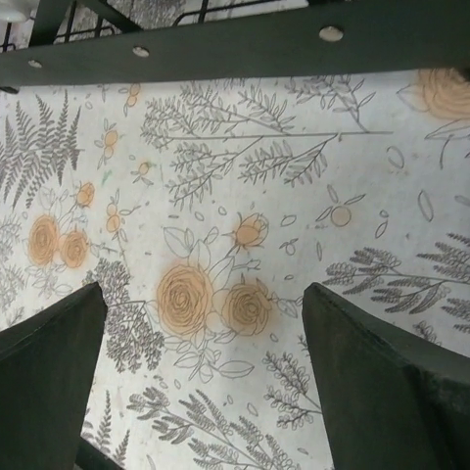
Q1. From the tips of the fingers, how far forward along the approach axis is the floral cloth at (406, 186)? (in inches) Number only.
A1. 2

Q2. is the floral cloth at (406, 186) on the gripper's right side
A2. Yes

